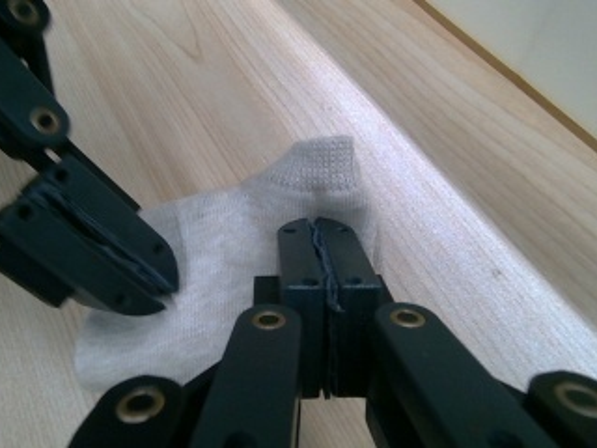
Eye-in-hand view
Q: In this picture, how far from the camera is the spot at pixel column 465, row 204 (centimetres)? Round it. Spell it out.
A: thirteen centimetres
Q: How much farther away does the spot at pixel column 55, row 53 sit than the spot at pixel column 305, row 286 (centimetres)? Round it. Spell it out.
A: eleven centimetres
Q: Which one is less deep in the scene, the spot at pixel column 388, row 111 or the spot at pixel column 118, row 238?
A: the spot at pixel column 118, row 238
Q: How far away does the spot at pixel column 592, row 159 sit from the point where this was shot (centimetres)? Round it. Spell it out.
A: fourteen centimetres
